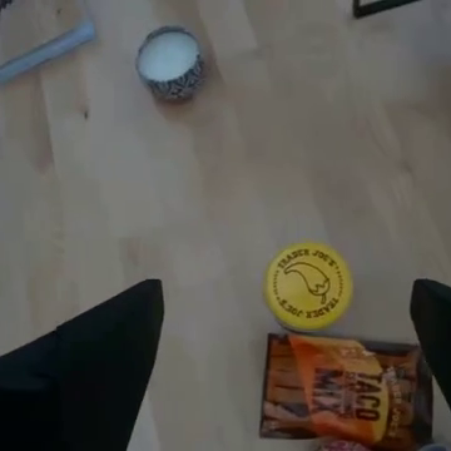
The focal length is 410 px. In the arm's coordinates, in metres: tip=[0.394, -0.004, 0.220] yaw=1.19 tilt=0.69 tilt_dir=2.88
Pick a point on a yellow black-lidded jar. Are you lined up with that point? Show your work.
Yellow black-lidded jar: pixel (308, 286)
Spot straight below the gripper: (290, 328)
Offset right in the picture ≈ 0.011 m
Offset up in the picture ≈ 0.022 m
Picture right, in the arm's axes = (cos(yaw), sin(yaw)) = (cos(1.19), sin(1.19)) = (0.372, 0.928)
Picture up, in the arm's axes = (-sin(yaw), cos(yaw)) = (-0.928, 0.372)
Move = offset right × picture right + offset up × picture up = 0.011 × (0.372, 0.928) + 0.022 × (-0.928, 0.372) = (-0.016, 0.018) m
New position = tip + move = (0.394, -0.004) + (-0.016, 0.018) = (0.378, 0.014) m
Length of the move = √((-0.016)² + 0.018²) = 0.024 m
Lined up (within 0.02 m)? 0.024 ≥ 0.02, so no
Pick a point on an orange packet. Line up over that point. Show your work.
Orange packet: pixel (347, 387)
Spot straight below the gripper: (290, 328)
Offset right in the picture ≈ 0.041 m
Offset up in the picture ≈ -0.035 m
Picture right, in the arm's axes = (cos(yaw), sin(yaw)) = (cos(1.19), sin(1.19)) = (0.372, 0.928)
Picture up, in the arm's axes = (-sin(yaw), cos(yaw)) = (-0.928, 0.372)
Move = offset right × picture right + offset up × picture up = 0.041 × (0.372, 0.928) + (-0.035) × (-0.928, 0.372) = (0.048, 0.025) m
New position = tip + move = (0.394, -0.004) + (0.048, 0.025) = (0.442, 0.021) m
Length of the move = √(0.048² + 0.025²) = 0.054 m
Already lined up (within 0.02 m)? 0.054 ≥ 0.02, so no
